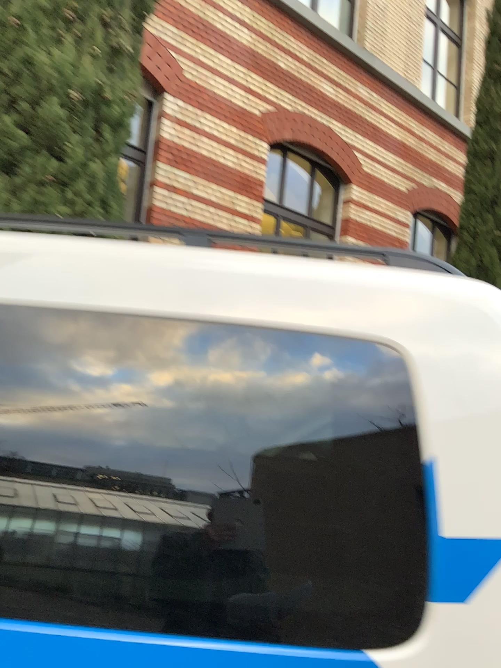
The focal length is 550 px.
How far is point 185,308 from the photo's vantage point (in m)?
1.06

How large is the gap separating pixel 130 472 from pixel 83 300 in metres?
0.34

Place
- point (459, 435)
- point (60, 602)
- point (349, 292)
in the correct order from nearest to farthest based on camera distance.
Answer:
point (60, 602)
point (459, 435)
point (349, 292)

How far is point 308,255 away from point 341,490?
1.61 ft

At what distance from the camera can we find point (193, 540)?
0.92m

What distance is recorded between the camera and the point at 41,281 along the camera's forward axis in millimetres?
1094

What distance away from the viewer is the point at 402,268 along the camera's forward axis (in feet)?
3.69

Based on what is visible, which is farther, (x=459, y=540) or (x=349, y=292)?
(x=349, y=292)

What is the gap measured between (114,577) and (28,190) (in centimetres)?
303

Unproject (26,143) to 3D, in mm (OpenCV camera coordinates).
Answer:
(-1386, -1137, 3443)

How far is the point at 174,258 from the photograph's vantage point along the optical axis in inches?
44.1

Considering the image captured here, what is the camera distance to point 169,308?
1064 millimetres

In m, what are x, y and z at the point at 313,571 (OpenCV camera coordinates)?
(0.11, 0.41, 0.92)

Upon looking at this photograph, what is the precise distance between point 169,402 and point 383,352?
41 cm

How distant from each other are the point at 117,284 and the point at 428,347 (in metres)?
0.61

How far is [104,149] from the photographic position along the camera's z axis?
11.9 ft

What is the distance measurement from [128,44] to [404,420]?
366cm

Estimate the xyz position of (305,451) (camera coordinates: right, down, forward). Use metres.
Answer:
(0.10, 0.22, 0.98)

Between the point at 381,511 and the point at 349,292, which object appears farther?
the point at 349,292

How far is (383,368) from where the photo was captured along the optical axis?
104cm

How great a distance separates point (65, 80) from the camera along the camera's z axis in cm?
351

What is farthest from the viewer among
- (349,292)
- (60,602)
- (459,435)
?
(349,292)

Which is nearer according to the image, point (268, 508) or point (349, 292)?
point (268, 508)
